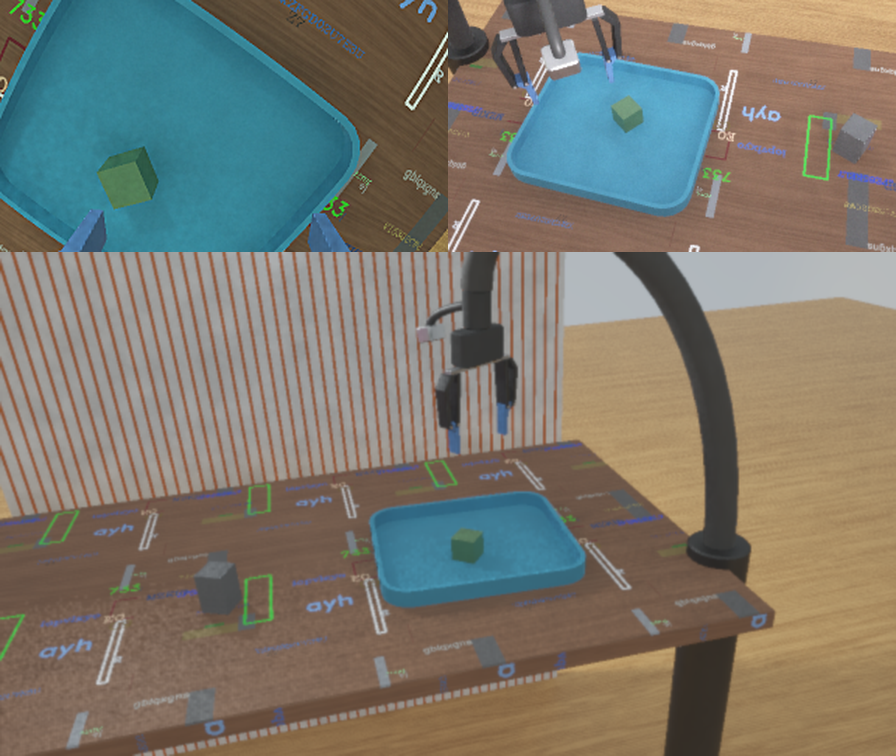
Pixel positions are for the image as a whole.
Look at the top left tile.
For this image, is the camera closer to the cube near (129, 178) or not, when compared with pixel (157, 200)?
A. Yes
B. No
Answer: A. Yes
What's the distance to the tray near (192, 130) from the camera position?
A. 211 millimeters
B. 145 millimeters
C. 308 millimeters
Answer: C. 308 millimeters
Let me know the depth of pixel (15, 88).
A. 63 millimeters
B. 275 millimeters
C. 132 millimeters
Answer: B. 275 millimeters
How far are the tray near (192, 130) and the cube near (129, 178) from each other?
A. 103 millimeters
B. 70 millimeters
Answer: B. 70 millimeters
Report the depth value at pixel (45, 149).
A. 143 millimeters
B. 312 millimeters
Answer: B. 312 millimeters
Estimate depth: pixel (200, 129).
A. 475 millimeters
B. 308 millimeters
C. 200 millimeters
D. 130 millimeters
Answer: B. 308 millimeters
